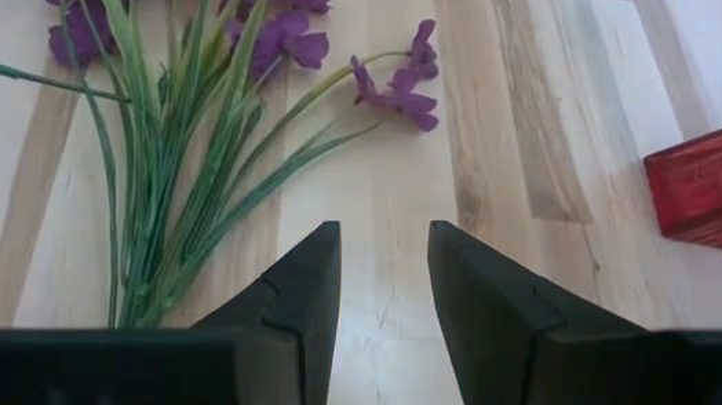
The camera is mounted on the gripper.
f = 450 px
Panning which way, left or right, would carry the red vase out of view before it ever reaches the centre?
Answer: Left
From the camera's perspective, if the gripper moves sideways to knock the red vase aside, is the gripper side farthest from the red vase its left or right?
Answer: Left
